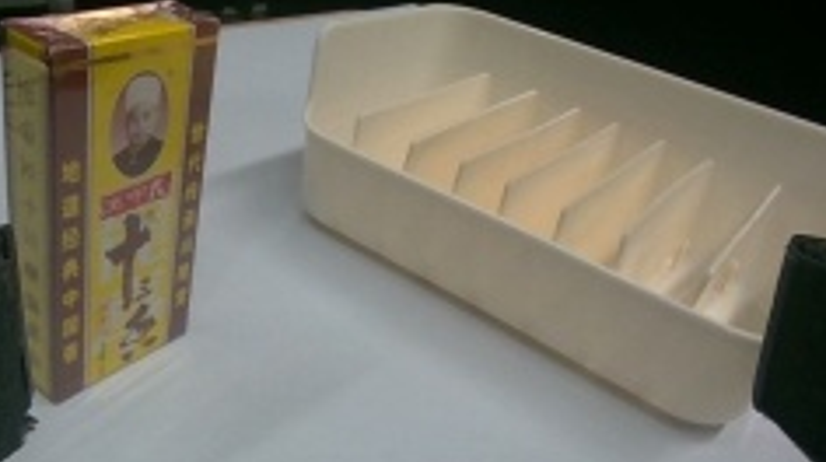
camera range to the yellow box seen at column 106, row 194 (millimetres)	226
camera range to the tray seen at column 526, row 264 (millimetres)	297
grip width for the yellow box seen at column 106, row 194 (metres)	0.06
